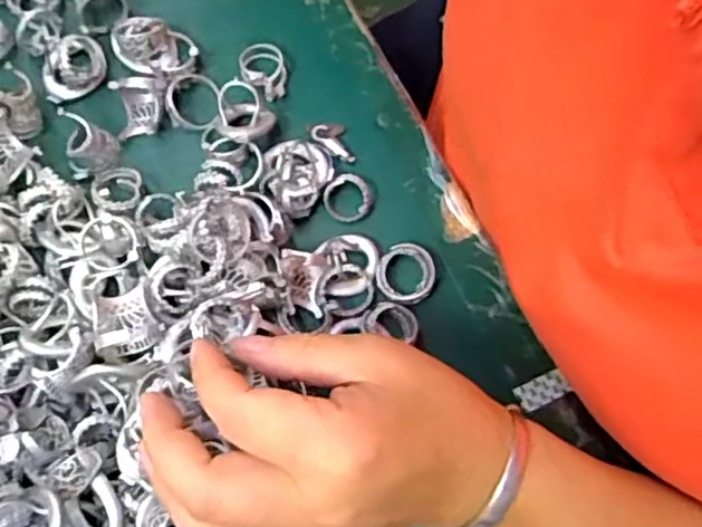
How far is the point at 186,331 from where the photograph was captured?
0.321 meters

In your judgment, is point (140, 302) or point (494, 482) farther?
point (140, 302)

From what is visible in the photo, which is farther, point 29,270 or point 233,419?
point 29,270

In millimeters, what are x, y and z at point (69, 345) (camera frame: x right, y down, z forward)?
(-121, 35, 314)

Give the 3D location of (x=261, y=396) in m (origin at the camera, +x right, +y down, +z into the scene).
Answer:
(-0.030, 0.044, 0.243)

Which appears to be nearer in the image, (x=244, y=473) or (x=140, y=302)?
(x=244, y=473)

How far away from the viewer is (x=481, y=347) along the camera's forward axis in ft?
1.153

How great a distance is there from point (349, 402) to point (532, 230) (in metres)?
0.108

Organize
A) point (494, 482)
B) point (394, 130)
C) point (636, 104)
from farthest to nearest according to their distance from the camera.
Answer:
point (394, 130)
point (494, 482)
point (636, 104)

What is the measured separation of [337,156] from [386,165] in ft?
0.083

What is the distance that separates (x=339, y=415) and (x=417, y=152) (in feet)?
0.569

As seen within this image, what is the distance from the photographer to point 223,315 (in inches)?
12.70

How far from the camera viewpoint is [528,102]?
271 mm

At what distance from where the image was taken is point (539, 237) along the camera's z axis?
0.970ft

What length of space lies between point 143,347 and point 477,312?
0.157 meters

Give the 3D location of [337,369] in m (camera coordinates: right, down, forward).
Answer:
(-0.005, 0.039, 0.269)

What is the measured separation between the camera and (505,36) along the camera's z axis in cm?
27.1

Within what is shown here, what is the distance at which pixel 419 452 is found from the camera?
0.801 ft

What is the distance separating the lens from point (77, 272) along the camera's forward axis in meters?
0.330

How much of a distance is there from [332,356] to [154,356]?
88 millimetres

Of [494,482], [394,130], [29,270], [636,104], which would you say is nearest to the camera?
[636,104]

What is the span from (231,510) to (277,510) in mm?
15

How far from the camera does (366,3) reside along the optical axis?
3.932 ft
